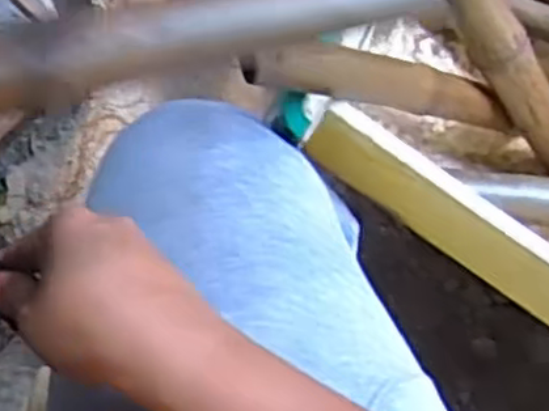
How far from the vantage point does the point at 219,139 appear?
1.576 ft

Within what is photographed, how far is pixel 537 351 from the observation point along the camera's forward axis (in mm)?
975

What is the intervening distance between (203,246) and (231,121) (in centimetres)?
8.7

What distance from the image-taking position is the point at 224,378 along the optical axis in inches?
13.19

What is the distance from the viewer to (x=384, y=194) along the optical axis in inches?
27.67

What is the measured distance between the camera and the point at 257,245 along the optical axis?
1.488ft

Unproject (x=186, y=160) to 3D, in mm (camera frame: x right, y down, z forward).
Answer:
(-47, -24, 466)

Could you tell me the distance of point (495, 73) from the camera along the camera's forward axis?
0.604m

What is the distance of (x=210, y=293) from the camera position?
438 mm

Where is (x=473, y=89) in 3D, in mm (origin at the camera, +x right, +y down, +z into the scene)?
(132, -78, 601)

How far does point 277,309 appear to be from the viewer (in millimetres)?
441

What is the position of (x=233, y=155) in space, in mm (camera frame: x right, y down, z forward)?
(-23, -27, 476)

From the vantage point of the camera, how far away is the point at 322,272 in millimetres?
470
